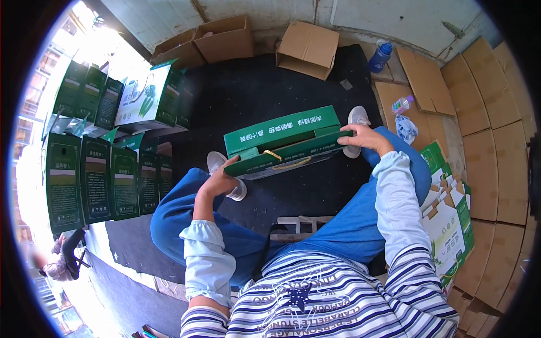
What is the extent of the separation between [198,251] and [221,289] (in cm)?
8.7

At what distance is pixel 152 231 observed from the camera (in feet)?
0.999

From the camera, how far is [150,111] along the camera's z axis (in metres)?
0.518

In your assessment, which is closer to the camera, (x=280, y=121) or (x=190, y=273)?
(x=190, y=273)

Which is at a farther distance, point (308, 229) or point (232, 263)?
point (308, 229)

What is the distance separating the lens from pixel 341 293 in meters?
0.209

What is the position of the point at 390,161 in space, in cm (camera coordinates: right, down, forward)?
(24.3, -3.3, 31.6)

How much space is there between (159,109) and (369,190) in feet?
2.543

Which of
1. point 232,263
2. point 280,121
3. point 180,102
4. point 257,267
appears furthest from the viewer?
point 180,102

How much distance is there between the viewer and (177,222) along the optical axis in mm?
323

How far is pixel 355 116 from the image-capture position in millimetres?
702

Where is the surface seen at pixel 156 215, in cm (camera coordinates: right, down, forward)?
(-27.8, 8.9, 32.1)

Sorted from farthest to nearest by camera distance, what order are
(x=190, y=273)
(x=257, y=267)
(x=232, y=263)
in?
(x=257, y=267) > (x=232, y=263) > (x=190, y=273)

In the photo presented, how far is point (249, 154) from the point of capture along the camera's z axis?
0.491 meters

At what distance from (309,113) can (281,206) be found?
0.415 metres

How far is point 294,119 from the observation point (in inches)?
19.29

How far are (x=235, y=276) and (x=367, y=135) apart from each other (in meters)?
0.492

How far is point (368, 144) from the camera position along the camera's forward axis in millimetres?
369

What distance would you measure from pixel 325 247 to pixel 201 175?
1.418 ft

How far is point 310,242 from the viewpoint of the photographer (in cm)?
44.7

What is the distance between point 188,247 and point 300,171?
559mm

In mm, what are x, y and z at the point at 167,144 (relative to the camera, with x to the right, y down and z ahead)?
(-542, -157, 724)

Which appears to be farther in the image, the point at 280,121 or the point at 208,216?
the point at 280,121
